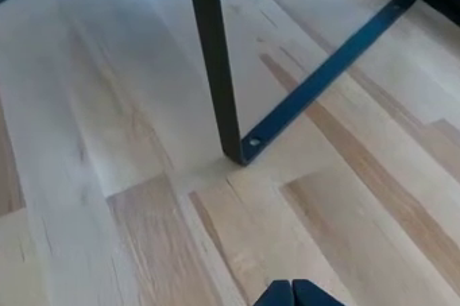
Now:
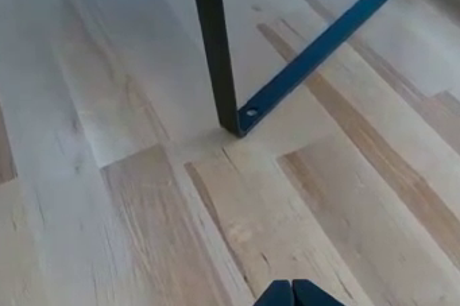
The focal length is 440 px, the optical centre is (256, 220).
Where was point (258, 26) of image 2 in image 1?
[261, 56]
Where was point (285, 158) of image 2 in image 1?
[287, 187]
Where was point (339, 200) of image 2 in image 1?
[340, 228]
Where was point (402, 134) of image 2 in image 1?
[402, 162]
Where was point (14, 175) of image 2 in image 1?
[22, 205]
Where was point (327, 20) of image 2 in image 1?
[326, 51]
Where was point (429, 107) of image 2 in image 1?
[428, 135]
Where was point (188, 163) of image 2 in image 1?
[192, 192]
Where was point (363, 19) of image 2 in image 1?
[362, 49]
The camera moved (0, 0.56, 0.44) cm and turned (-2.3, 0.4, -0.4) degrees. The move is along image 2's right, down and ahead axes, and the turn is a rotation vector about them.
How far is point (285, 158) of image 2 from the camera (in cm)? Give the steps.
Match in image 1: (287, 187)
Lens distortion: small
Corrected for the turn = (287, 187) rotated by (2.3, -0.4, 0.4) degrees = (284, 169)
Disparity in y = 169 - 158 = 11 px
Pixels from centre = 169 - 220 = -51 px
Depth = (focal length · move down - pixels from centre · move ahead) / disparity = (440 · 0.56 - (-51) · 0.44) / 11 = (246.4 - (-22.44)) / 11 = 268.84 / 11 = 24.4 cm
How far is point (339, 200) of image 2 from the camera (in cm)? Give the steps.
Match in image 1: (340, 228)
Lens distortion: small
Corrected for the turn = (340, 228) rotated by (2.3, -0.4, 0.4) degrees = (337, 211)
Disparity in y = 211 - 200 = 11 px
Pixels from centre = 211 - 220 = -9 px
Depth = (focal length · move down - pixels from centre · move ahead) / disparity = (440 · 0.56 - (-9) · 0.44) / 11 = (246.4 - (-3.96)) / 11 = 250.36 / 11 = 22.8 cm
